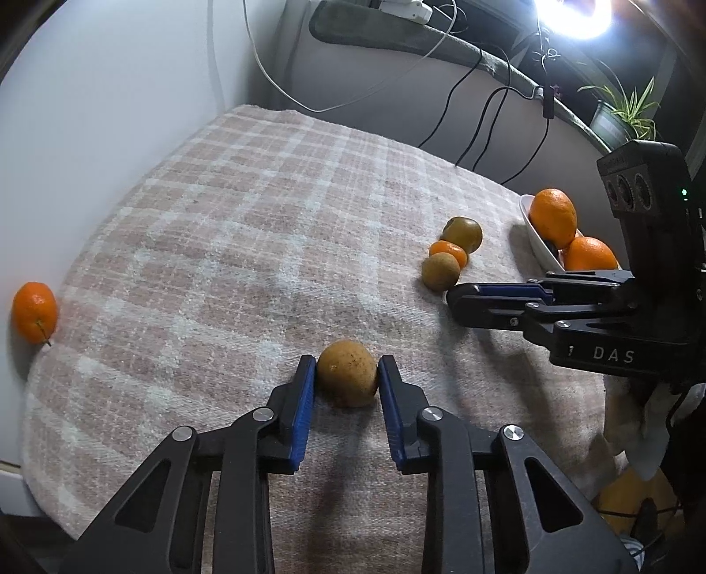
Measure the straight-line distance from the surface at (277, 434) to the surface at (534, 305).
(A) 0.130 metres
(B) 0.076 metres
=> (A) 0.130 metres
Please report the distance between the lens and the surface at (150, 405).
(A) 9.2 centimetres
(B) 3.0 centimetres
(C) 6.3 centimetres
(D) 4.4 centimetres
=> (A) 9.2 centimetres
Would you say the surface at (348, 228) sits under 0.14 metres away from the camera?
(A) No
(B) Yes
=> (A) No
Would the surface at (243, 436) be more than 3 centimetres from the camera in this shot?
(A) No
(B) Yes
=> (B) Yes
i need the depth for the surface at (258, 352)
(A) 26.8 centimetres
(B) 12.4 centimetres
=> (B) 12.4 centimetres
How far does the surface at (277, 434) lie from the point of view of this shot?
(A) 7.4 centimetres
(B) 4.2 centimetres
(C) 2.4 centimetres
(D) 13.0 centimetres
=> (A) 7.4 centimetres
